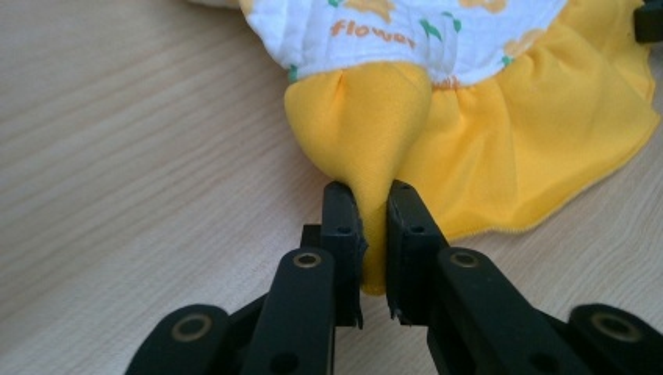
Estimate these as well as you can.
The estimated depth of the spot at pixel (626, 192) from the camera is 0.161 metres.
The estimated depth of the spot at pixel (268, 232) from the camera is 0.131 metres.
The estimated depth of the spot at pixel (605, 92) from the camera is 0.163 metres.
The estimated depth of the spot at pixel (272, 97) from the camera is 0.158 metres.
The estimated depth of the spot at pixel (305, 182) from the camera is 0.142 metres.
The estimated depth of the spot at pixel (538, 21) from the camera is 0.173 metres.
